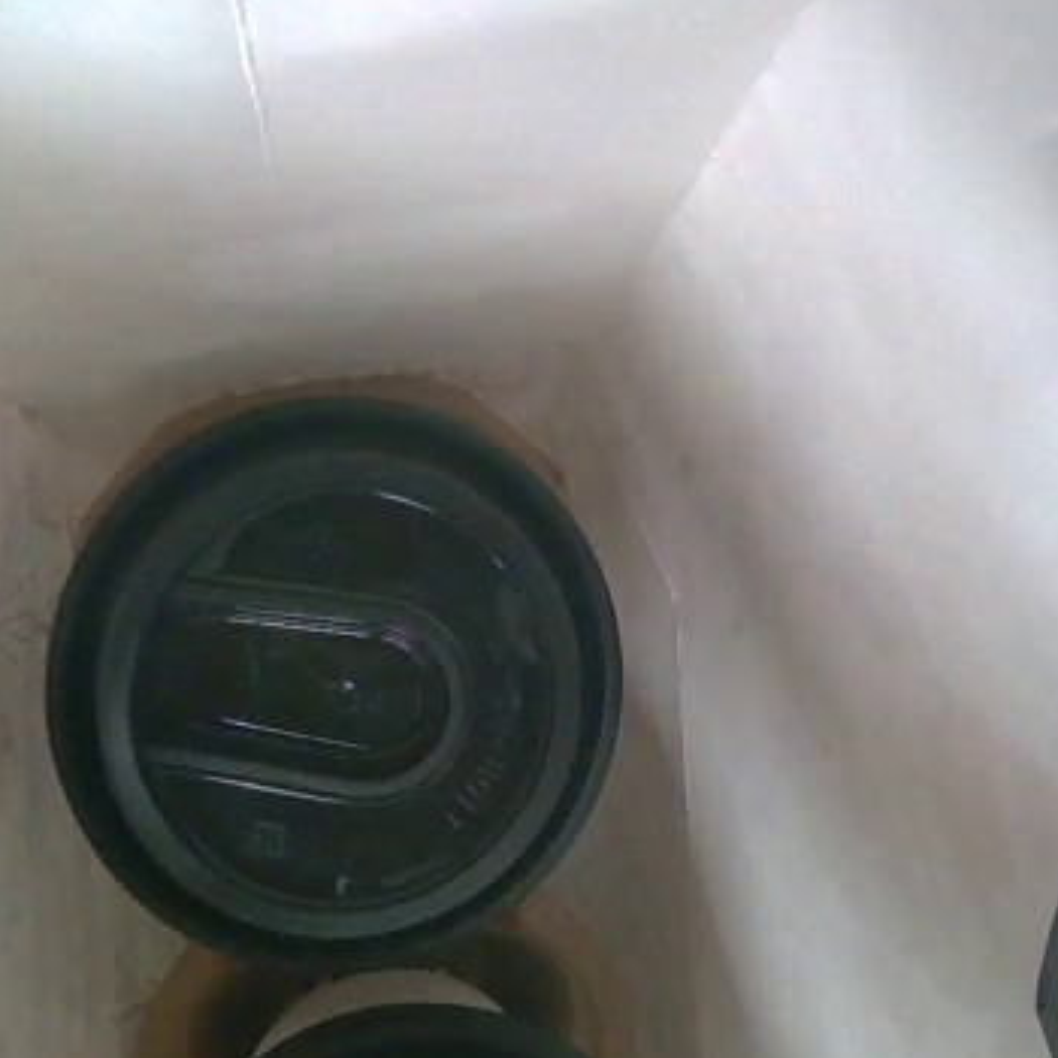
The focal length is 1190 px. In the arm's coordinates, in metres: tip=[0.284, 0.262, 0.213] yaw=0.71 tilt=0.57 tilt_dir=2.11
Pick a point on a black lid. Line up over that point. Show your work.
Black lid: pixel (334, 657)
Where the gripper would land: (437, 806)
Offset right in the picture ≈ -0.015 m
Offset up in the picture ≈ 0.022 m
Picture right, in the arm's axes = (cos(yaw), sin(yaw)) = (cos(0.71), sin(0.71)) = (0.758, 0.652)
Picture up, in the arm's axes = (-sin(yaw), cos(yaw)) = (-0.652, 0.758)
Move = offset right · picture right + offset up · picture up = -0.015 · (0.758, 0.652) + 0.022 · (-0.652, 0.758) = (-0.026, 0.007) m
New position = tip + move = (0.284, 0.262) + (-0.026, 0.007) = (0.258, 0.269) m
Distance to move = √((-0.026)² + 0.007²) = 0.027 m
Lined up already (within 0.02 m)? 0.027 ≥ 0.02, so no
